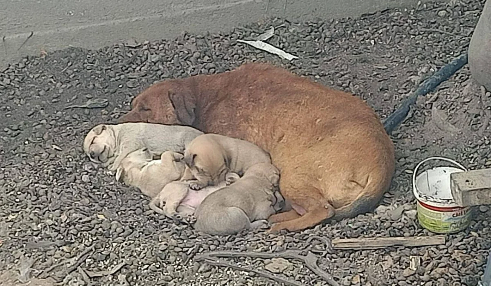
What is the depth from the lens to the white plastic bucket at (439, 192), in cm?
376.8
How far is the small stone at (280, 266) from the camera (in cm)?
365.8
